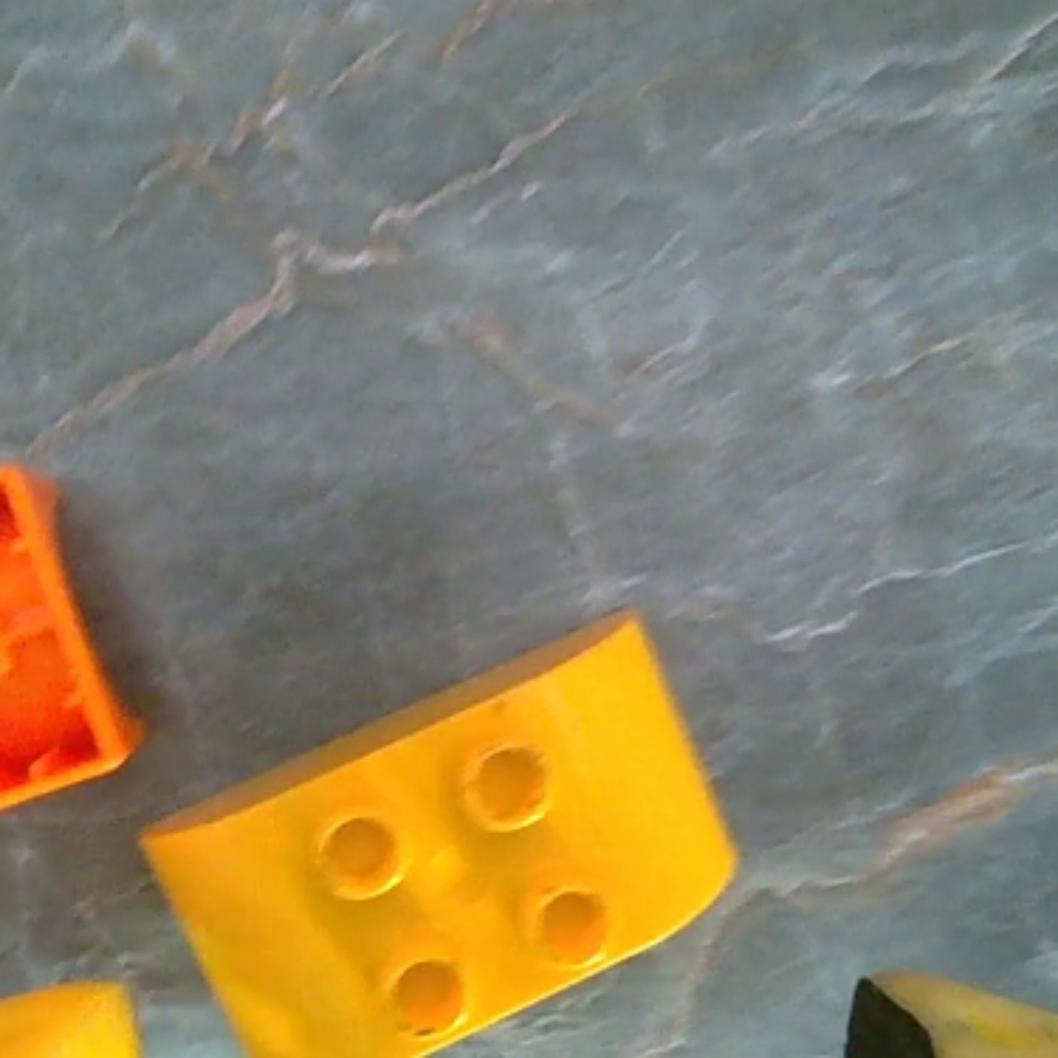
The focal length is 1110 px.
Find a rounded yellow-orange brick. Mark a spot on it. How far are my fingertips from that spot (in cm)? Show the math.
Where the fingertips would meet: at (476, 1037), depth: about 9.4 cm
Rounded yellow-orange brick: at (444, 892), depth: about 11.3 cm
Ahead = object depth - fingertip depth = 11.3 - 9.4 = 1.9 cm
Right of the fingertips: about -0.3 cm
Down from the fingertips: about -0.8 cm
Total distance = sqrt(ahead^2 + right^2 + down^2) = sqrt(1.9^2 + (-0.3)^2 + (-0.8)^2) = 2.1 cm
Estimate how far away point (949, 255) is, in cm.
13.8
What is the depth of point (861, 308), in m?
0.137
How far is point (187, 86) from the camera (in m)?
0.126
